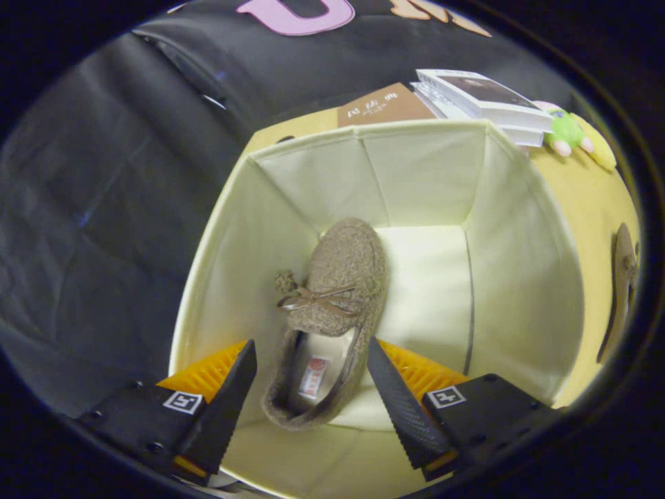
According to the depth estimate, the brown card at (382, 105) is 325 mm from the camera.
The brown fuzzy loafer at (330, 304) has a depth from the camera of 180 mm.
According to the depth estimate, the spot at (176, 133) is 477 mm from the camera.
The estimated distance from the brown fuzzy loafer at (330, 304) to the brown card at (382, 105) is 389 mm.
